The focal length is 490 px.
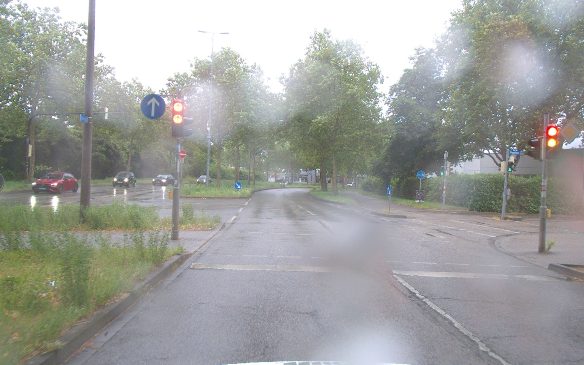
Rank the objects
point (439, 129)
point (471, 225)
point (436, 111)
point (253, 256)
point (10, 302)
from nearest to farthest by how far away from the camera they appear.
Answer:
point (10, 302), point (253, 256), point (471, 225), point (439, 129), point (436, 111)

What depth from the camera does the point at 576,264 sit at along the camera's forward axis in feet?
33.8

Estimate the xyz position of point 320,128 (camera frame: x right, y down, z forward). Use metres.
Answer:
(2.35, -4.84, 48.66)

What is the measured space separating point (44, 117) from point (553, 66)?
42760 millimetres

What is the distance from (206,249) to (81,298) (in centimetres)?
534

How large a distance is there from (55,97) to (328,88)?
24534 millimetres

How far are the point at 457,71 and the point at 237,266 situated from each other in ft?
113

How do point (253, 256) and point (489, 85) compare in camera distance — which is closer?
point (253, 256)

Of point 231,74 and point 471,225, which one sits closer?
point 471,225

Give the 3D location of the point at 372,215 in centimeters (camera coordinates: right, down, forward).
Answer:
(369, 169, 2397)

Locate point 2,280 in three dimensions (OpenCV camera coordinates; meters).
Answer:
(-3.77, 1.23, 6.29)

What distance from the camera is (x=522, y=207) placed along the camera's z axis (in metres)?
34.8

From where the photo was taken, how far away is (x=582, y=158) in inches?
1981

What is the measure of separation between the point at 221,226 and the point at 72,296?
9.20 metres

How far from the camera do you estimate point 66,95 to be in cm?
3973

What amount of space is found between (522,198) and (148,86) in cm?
4553

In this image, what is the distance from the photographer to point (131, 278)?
6384mm

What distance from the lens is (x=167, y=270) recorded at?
7.60m

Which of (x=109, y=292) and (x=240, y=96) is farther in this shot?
(x=240, y=96)

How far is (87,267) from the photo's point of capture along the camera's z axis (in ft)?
17.6

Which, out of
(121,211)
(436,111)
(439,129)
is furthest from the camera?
(436,111)

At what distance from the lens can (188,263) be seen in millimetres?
8618

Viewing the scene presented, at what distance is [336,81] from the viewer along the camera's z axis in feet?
160
